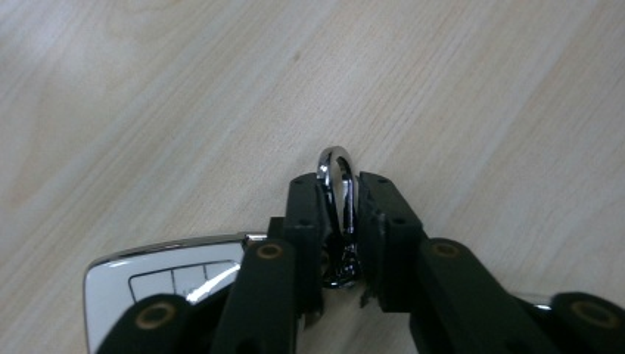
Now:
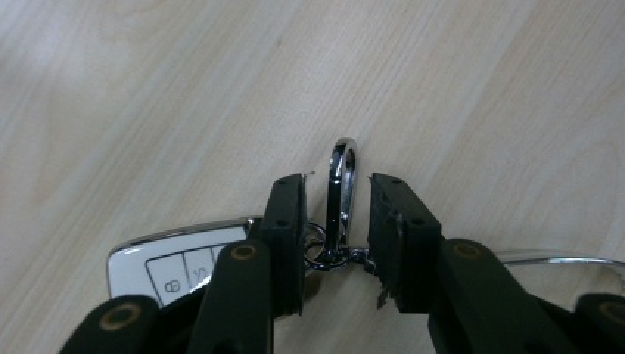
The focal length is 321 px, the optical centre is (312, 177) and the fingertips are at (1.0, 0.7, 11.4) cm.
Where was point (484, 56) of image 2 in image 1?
[511, 94]
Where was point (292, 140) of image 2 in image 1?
[302, 163]
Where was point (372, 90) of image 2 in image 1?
[391, 118]
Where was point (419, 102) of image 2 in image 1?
[440, 135]
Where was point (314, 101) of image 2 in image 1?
[329, 122]
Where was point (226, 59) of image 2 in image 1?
[238, 69]
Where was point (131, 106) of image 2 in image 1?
[131, 109]
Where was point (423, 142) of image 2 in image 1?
[442, 178]
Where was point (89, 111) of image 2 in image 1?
[84, 108]
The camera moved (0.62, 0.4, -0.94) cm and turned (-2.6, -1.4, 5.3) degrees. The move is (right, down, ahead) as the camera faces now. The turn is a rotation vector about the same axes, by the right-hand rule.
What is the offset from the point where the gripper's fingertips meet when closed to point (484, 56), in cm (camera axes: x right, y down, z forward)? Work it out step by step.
Same point in image 1: (511, 94)
Lens distortion: small
Corrected for the turn = (511, 94) rotated by (2.6, 1.4, -5.3) degrees = (515, 58)
Parallax in x = 515 − 484 = 31 px
Pixels from centre = 515 − 312 = 203 px
Depth = (focal length × move right − pixels from centre × move ahead) / parallax = (321 × 0.62 − 203 × (-0.94)) / 31 = (199.02 − (-190.82)) / 31 = 389.84 / 31 = 12.6 cm
Right of the camera = (x − centre x) × depth / focal length = (484 − 312) × 12.6 / 321 = 6.8 cm
Down from the camera = (y − centre y) × depth / focal length = (56 − 177) × 12.6 / 321 = -4.7 cm
From the fingertips = (right, down, depth) − fingertips = (6.8, -4.7, 12.6) − (1.0, 0.7, 11.4) = (5.8, -5.4, 1.2) cm
Between the fingers? no
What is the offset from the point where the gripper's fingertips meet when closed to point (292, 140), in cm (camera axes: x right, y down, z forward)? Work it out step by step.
Same point in image 1: (302, 163)
Lens distortion: small
Corrected for the turn = (302, 163) rotated by (2.6, 1.4, -5.3) degrees = (308, 149)
Parallax in x = 308 − 292 = 16 px
Pixels from centre = 308 − 312 = -4 px
Depth = (focal length × move right − pixels from centre × move ahead) / parallax = (321 × 0.62 − (-4) × (-0.94)) / 16 = (199.02 − 3.76) / 16 = 195.26 / 16 = 12.2 cm
Right of the camera = (x − centre x) × depth / focal length = (292 − 312) × 12.2 / 321 = -0.8 cm
Down from the camera = (y − centre y) × depth / focal length = (140 − 177) × 12.2 / 321 = -1.4 cm
From the fingertips = (right, down, depth) − fingertips = (-0.8, -1.4, 12.2) − (1.0, 0.7, 11.4) = (-1.8, -2.1, 0.8) cm
Between the fingers? maybe
